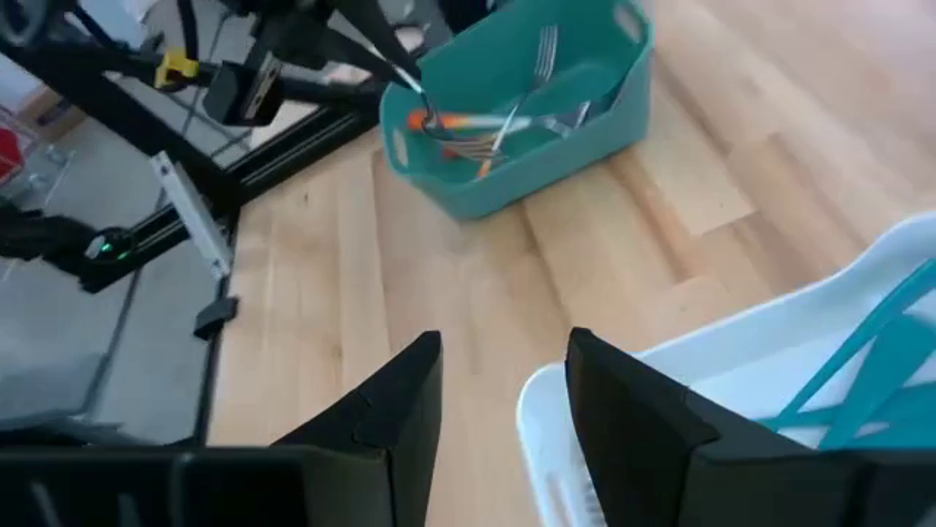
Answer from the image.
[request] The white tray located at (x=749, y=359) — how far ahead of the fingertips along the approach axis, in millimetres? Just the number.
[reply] 117
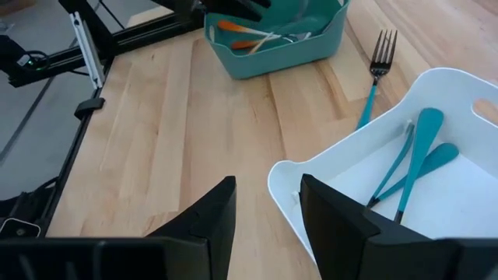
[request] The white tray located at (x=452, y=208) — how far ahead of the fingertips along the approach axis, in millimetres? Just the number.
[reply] 92
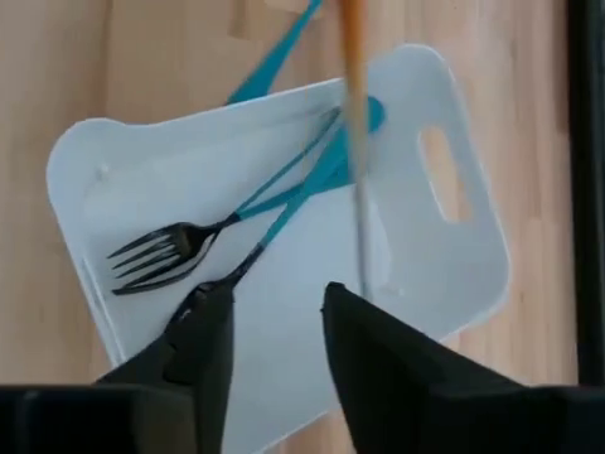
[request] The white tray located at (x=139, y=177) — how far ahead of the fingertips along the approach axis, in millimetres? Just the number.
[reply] 121
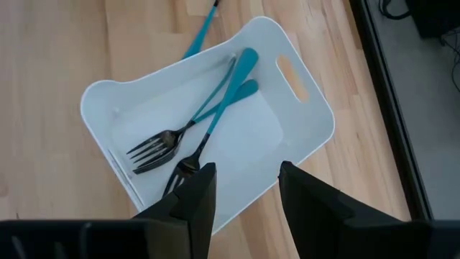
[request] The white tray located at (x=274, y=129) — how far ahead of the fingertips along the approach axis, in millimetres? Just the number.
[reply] 181
